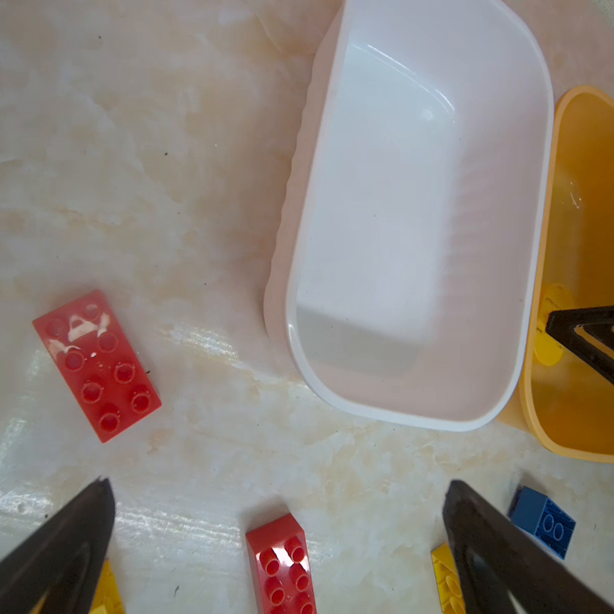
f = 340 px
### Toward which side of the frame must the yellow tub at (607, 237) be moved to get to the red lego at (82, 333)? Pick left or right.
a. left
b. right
a. left

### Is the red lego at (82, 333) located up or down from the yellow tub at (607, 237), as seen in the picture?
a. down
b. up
a. down

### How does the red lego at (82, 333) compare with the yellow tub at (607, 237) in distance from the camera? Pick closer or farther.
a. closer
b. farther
a. closer

